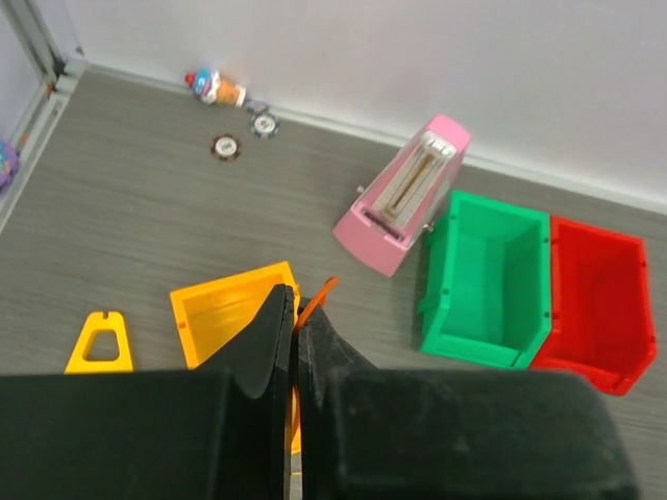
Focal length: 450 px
camera to the spot at pixel (6, 254) distance pls
(Unit: cm) Leave out the unit. 47.4
Could you estimate how far the spot at pixel (492, 298) is from the camera? (Unit: cm) Leave out the unit. 57.1
Guess how far the spot at pixel (189, 196) is from the lens. (Unit: cm) Leave out the unit. 54.4
Is the spot at pixel (120, 298) less than 62 cm from the camera? (Y/N) Y
Given 100 cm, is the spot at pixel (62, 67) nearer the camera than that? (Y/N) Y
Camera-to-spot at pixel (385, 22) range? (Unit: cm) Leave out the unit. 48.9
Does the spot at pixel (92, 352) sit beyond the 20 cm mark from the camera? (Y/N) Y
Checking: how far is the spot at pixel (492, 298) from the spot at pixel (92, 352)? (Unit: cm) Leave out the unit. 46.6
